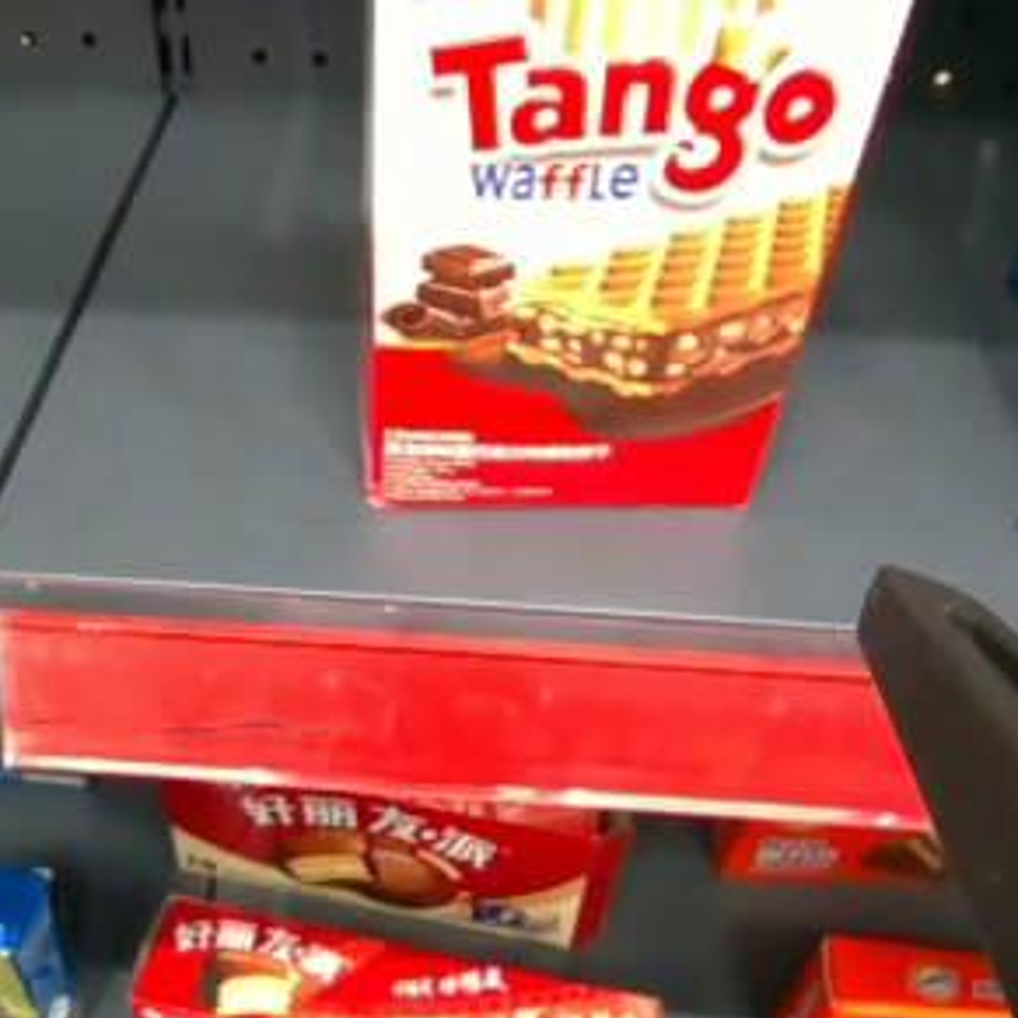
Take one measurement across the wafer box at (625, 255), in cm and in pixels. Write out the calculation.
Actual span ≈ 10.0 cm
Edge pixels: (372, 255), (830, 255)
Span in pixels = 830 − 372 = 458 px
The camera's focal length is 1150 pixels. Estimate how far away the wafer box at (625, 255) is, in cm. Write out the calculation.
Distance = focal length × actual span / span in pixels = 1150 × 10.0 / 458 = 25.1 cm
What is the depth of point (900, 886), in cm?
67.3
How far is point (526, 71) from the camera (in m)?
0.22
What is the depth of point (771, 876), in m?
0.68
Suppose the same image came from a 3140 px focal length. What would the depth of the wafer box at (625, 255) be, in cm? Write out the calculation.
Distance = focal length × actual span / span in pixels = 3140 × 10.0 / 458 = 68.6 cm
